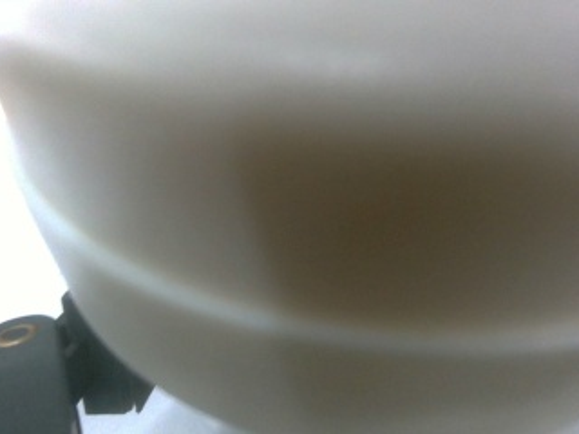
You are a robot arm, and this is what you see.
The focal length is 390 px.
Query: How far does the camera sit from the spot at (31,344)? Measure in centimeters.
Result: 6.1cm
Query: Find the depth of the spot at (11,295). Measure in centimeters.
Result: 14.0cm
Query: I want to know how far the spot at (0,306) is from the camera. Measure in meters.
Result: 0.135m
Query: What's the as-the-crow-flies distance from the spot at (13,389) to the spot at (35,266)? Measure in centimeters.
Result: 12.1cm
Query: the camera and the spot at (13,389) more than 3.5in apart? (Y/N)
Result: N
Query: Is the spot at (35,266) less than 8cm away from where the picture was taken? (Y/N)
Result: N
